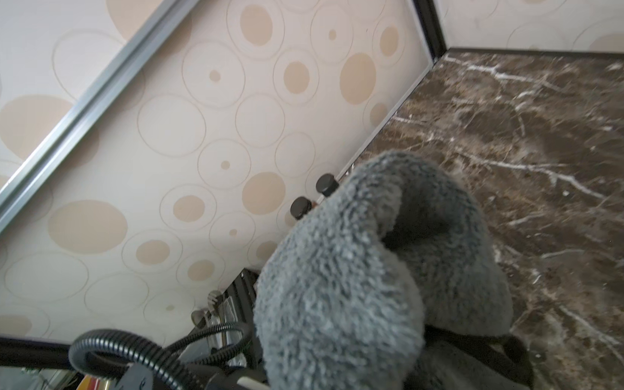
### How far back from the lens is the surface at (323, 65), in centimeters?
53.1 centimeters

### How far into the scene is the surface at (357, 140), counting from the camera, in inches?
25.7 inches

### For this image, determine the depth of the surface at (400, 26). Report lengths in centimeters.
57.3 centimeters

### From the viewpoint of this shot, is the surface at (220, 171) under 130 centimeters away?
yep

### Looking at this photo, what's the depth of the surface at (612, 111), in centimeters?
32.7 centimeters

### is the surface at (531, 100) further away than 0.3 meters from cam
yep

